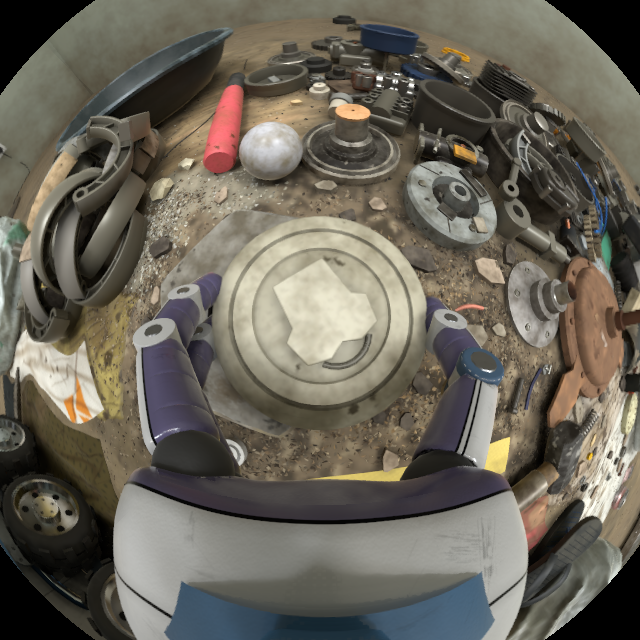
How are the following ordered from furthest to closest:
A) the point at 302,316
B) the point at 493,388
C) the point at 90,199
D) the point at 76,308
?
the point at 76,308
the point at 90,199
the point at 302,316
the point at 493,388

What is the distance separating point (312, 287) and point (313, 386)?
1.80 inches

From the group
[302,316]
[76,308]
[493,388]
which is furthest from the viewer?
[76,308]

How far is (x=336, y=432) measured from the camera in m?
0.169

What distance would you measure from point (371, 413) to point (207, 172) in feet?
0.954

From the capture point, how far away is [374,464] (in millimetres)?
162

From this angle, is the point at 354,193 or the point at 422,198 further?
the point at 354,193

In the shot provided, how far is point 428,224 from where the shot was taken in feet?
0.573

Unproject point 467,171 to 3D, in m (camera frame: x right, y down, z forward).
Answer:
(0.152, -0.153, 0.175)

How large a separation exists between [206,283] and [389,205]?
177 mm

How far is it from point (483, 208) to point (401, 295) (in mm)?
160

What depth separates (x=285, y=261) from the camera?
0.117m

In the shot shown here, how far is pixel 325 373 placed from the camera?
0.107 metres

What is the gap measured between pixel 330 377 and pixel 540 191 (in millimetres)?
275

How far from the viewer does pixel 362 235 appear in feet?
0.399

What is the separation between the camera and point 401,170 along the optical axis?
20.6cm

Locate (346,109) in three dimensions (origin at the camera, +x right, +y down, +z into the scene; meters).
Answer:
(0.024, -0.194, 0.155)

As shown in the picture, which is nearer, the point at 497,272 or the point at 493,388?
the point at 493,388

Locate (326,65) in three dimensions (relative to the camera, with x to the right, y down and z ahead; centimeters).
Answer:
(1.1, -44.9, 24.0)

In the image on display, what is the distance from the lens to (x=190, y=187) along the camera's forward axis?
0.704ft

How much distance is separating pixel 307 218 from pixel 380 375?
0.302ft

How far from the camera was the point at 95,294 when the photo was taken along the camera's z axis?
169 millimetres

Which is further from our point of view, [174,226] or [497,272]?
[174,226]
